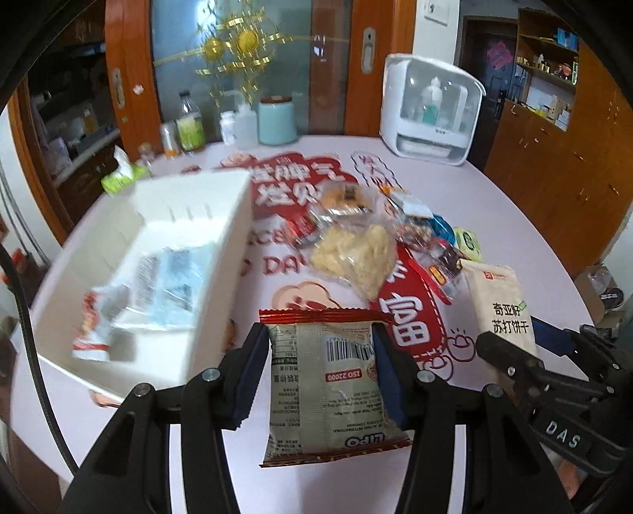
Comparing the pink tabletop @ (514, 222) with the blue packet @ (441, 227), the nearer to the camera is the blue packet.
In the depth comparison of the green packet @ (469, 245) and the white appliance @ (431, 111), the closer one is the green packet.
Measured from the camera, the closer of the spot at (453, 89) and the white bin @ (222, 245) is the white bin @ (222, 245).
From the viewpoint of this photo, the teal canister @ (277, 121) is 52.2 centimetres away.
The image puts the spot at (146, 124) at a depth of 51.6 centimetres.
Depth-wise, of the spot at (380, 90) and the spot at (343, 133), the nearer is the spot at (380, 90).
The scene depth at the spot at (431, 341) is 23.5 centimetres.
